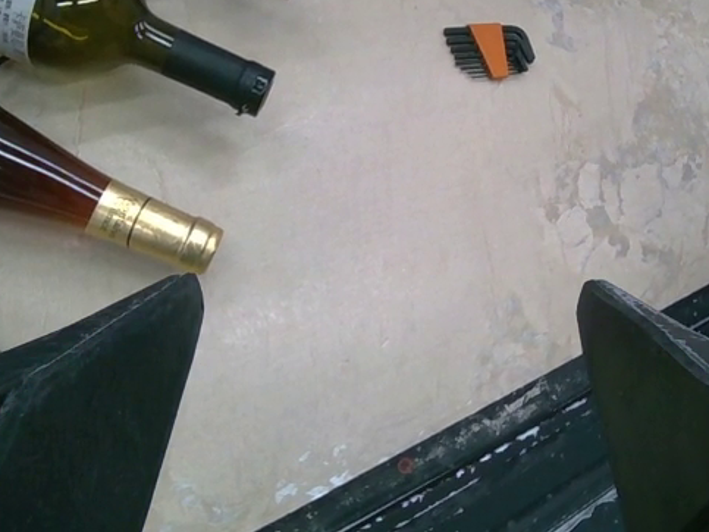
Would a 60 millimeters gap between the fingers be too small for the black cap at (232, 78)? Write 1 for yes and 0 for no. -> 0
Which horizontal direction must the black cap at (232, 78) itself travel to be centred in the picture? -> right
